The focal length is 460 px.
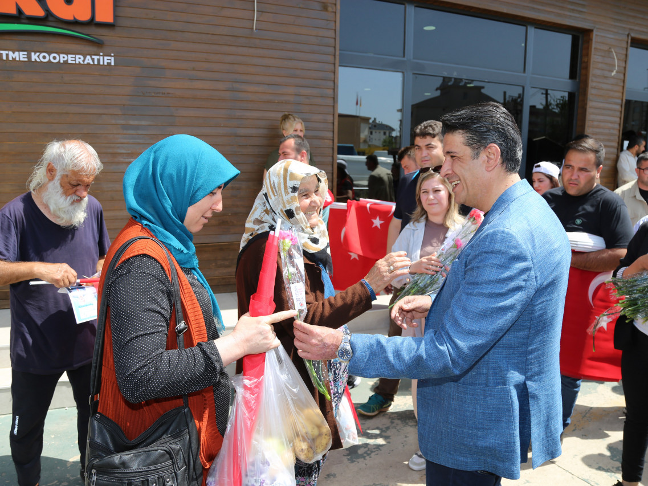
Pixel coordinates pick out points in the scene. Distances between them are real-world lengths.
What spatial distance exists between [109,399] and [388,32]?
6.49 meters

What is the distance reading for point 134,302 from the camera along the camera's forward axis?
1306 millimetres

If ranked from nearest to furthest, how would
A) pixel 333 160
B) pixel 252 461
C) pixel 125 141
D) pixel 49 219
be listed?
pixel 252 461
pixel 49 219
pixel 125 141
pixel 333 160

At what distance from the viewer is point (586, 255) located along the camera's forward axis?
3430 millimetres

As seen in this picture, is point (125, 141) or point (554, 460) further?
point (125, 141)

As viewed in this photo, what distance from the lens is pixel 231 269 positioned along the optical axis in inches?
229

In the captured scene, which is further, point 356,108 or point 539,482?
point 356,108

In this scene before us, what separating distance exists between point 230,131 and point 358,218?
1.94 m

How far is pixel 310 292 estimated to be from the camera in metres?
2.18

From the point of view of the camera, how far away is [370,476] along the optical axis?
9.95 feet

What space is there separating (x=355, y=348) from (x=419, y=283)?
81 centimetres

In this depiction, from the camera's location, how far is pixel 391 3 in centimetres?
657

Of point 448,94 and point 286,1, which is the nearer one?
point 286,1

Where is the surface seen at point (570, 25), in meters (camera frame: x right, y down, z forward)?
(4.05, -3.58, 7.71)

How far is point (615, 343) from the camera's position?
9.41ft

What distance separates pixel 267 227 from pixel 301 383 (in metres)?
0.76

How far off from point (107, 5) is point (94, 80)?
2.62ft

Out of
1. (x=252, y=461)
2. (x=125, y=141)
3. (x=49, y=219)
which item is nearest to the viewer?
(x=252, y=461)

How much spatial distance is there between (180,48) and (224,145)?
1179 millimetres

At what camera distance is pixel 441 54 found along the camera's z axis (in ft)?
23.4

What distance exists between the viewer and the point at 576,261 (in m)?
3.49

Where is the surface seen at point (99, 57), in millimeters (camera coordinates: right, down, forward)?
(-2436, -2014, 4912)

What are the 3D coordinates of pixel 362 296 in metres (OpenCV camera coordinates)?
(0.17, 0.25, 2.12)
